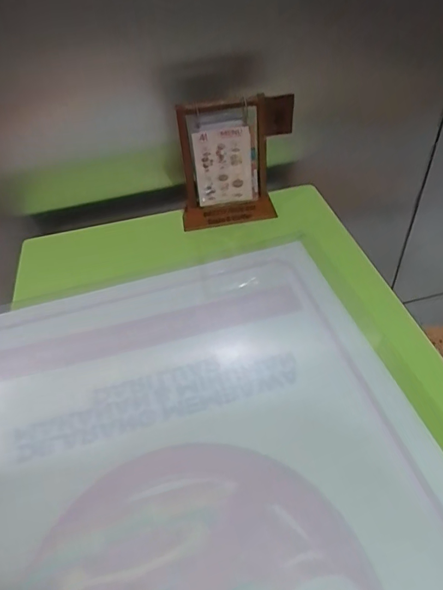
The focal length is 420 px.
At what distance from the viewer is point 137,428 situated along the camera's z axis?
534 millimetres

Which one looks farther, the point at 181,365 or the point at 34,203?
the point at 34,203

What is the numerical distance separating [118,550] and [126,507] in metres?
0.042

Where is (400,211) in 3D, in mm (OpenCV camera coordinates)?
(480, -224, 1132)

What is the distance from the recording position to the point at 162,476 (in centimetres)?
48.6

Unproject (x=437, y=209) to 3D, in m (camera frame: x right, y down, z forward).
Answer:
(0.565, -0.223, 1.105)

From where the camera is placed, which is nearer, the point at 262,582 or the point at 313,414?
the point at 262,582

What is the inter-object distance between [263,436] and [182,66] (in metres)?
0.714

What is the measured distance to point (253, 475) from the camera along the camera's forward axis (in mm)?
471

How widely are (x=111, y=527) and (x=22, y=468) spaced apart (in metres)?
0.145

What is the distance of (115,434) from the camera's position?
1.741ft

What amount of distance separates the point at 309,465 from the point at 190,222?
51.2 cm

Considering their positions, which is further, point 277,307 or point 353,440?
point 277,307

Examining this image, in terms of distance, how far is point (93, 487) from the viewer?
48.7 centimetres

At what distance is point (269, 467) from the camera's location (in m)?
0.476

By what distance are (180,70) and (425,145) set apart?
587 millimetres

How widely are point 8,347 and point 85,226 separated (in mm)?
329

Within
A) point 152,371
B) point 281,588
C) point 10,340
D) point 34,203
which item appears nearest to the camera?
point 281,588

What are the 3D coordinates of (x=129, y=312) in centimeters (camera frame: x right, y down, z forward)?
(-14.6, 2.7, 67.1)

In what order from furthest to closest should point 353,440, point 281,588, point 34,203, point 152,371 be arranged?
point 34,203, point 152,371, point 353,440, point 281,588

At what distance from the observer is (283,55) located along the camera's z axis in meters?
0.895

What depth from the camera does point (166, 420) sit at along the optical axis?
1.766 feet

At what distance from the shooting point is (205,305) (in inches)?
26.58
